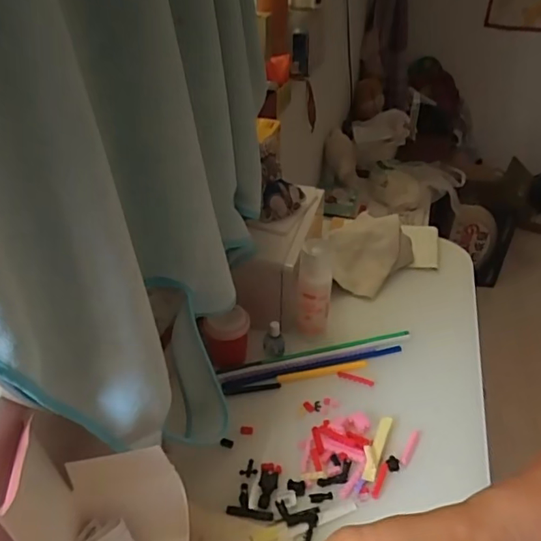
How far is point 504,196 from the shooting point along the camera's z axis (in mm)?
2028

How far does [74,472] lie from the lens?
0.427m

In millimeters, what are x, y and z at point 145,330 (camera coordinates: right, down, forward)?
(-95, 45, 389)

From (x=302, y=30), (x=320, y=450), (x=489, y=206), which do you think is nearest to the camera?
(x=320, y=450)

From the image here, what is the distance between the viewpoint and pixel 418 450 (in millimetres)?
585

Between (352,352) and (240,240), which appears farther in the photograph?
(352,352)

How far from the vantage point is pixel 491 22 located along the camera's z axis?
2432mm

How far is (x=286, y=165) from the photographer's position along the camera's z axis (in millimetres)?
1485

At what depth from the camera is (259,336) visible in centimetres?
75.4

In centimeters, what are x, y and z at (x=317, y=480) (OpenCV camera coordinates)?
(5.1, 22.7, 55.1)

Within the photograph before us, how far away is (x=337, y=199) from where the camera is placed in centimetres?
168.6

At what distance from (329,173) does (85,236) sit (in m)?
1.428

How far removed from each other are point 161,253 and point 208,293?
64 millimetres

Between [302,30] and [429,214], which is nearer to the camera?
[302,30]

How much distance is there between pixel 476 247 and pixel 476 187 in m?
0.242

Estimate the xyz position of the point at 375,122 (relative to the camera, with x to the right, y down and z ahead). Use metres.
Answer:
(0.398, -0.558, 1.926)

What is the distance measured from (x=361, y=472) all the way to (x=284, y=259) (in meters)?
0.287

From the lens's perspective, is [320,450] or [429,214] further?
[429,214]

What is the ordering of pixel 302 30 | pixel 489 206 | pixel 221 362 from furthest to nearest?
pixel 489 206
pixel 302 30
pixel 221 362

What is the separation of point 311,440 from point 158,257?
294mm

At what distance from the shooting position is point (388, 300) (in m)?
0.812

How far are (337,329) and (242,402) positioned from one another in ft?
0.622

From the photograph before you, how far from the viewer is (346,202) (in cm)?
168.0
